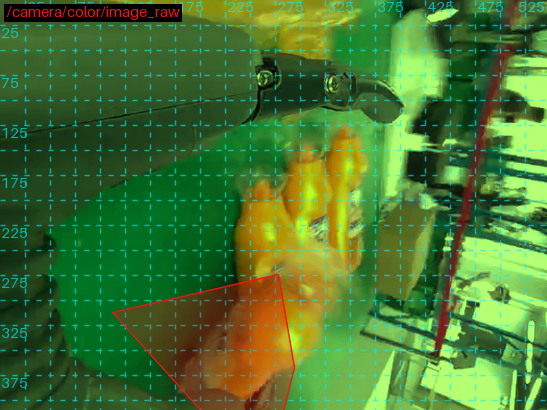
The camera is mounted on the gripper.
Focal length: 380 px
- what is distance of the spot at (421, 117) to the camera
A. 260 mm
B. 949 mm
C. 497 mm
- B
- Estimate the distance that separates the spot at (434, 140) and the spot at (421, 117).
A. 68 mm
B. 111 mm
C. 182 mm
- A
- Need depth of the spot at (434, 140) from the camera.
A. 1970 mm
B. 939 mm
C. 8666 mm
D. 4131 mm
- B
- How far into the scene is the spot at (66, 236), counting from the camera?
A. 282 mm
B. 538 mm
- A
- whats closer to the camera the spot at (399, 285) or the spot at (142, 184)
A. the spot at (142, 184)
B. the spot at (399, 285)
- A
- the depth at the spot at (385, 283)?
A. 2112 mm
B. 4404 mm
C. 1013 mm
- C
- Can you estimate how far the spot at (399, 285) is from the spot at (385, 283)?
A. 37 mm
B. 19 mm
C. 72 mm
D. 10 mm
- A
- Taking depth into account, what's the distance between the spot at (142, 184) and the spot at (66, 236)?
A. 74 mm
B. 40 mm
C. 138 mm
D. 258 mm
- A
